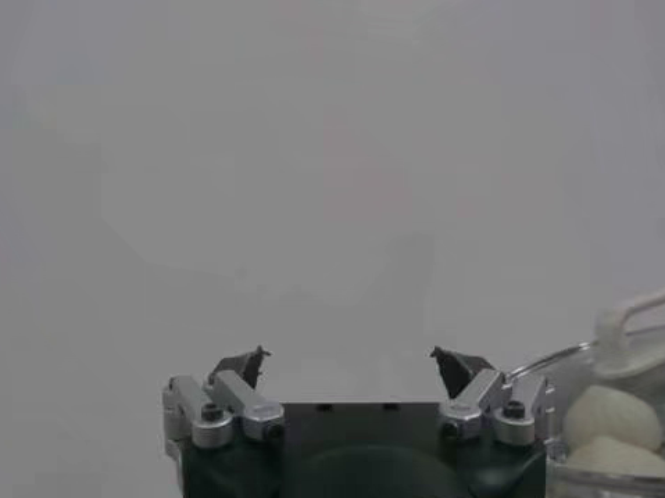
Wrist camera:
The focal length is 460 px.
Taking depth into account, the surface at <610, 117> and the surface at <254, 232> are 21 in apart.
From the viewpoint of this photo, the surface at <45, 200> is 23 in away.
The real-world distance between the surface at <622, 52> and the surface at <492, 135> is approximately 8 in.
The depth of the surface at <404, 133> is 25 in.
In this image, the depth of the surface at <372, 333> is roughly 24 in.
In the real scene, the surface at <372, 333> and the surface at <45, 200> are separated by 19 in, point to point.
